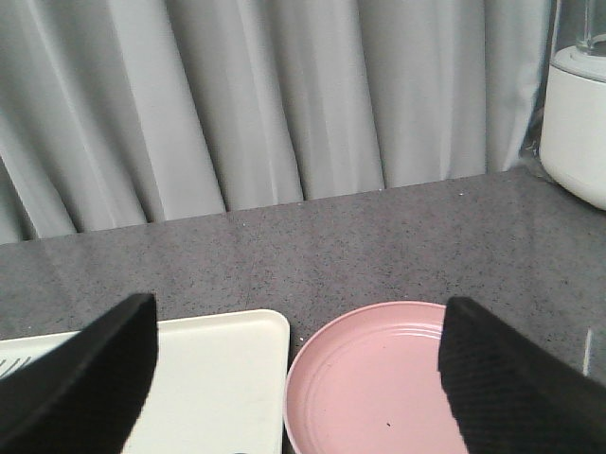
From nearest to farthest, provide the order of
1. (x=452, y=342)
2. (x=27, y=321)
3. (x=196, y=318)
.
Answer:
(x=452, y=342)
(x=196, y=318)
(x=27, y=321)

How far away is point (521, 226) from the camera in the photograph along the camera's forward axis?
587 mm

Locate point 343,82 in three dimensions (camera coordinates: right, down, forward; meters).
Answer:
(0.060, -0.184, 0.662)

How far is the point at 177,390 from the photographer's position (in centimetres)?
43.7

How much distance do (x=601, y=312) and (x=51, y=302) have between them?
2.057ft

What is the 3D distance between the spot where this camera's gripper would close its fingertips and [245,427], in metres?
0.308

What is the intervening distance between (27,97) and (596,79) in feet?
2.433

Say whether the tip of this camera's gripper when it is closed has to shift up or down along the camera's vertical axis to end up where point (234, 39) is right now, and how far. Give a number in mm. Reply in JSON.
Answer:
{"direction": "up", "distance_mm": 268}

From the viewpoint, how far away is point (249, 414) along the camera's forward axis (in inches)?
15.70

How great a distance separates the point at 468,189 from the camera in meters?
0.692

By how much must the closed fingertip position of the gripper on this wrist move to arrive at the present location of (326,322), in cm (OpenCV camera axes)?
(2.6, 8.4, 37.0)

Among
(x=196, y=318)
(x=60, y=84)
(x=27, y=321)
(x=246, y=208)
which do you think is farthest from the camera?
(x=246, y=208)

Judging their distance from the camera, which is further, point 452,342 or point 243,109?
point 243,109

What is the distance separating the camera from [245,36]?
62.4 cm

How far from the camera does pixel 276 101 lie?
2.194 ft

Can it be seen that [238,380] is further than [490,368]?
Yes

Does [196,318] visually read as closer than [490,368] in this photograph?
No

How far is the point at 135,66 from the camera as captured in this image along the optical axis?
2.129 feet

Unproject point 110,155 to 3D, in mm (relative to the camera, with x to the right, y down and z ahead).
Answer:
(-287, -87, 711)

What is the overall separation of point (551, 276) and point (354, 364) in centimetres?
23.9

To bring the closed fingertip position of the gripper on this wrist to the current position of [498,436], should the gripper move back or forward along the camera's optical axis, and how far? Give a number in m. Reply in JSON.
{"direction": "back", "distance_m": 0.028}

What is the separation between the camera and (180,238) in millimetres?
706

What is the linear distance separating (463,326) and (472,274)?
442 millimetres

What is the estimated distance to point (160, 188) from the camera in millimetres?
744

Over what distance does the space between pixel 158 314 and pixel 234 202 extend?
25.8cm

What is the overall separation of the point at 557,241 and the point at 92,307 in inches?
22.16

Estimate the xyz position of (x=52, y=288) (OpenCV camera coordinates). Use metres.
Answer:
(-0.335, 0.103, 0.640)
